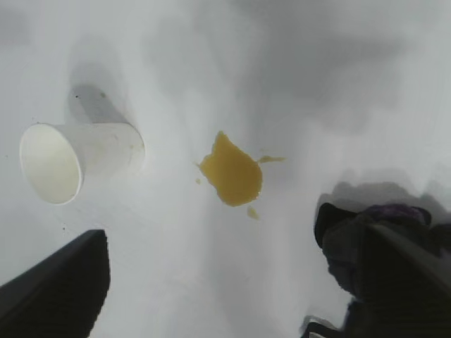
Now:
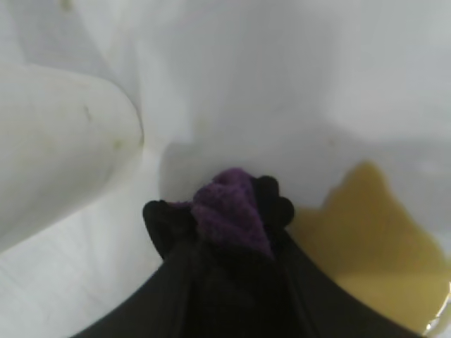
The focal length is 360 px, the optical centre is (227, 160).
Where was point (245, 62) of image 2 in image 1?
[171, 104]
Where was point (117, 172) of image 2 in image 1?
[133, 159]
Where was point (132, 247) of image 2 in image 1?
[148, 192]
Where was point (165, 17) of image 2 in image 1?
[140, 93]
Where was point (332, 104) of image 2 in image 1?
[203, 113]
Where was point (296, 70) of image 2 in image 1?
[189, 103]
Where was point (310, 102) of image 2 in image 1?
[196, 114]
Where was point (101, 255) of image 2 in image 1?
[138, 200]
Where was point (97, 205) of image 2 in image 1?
[132, 178]
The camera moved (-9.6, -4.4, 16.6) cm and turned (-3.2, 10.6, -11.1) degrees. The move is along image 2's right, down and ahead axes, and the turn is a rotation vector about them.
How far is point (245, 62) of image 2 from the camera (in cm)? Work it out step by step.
Same point in image 1: (171, 104)
Lens distortion: small
With the camera's turn undone = (171, 104) rotated by (3.2, -10.6, 11.1) degrees = (114, 63)
Disparity in x = 114 − 245 = -131 px
Pixels from centre = 114 − 227 = -113 px
Depth = (focal length × move right − pixels from centre × move ahead) / disparity = (360 × (-9.6) − (-113) × 16.6) / (-131) = (-3456 − (-1875.8)) / (-131) = -1580.2 / (-131) = 12.1 cm
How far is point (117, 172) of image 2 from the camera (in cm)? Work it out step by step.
Same point in image 1: (133, 159)
Lens distortion: small
With the camera's turn undone = (133, 159) rotated by (3.2, -10.6, 11.1) degrees = (61, 112)
Disparity in y = 112 − 172 = -60 px
Pixels from centre = 112 − 160 = -48 px
Depth = (focal length × move down − pixels from centre × move ahead) / disparity = (360 × (-4.4) − (-48) × 16.6) / (-60) = (-1584 − (-796.8)) / (-60) = -787.2 / (-60) = 13.1 cm
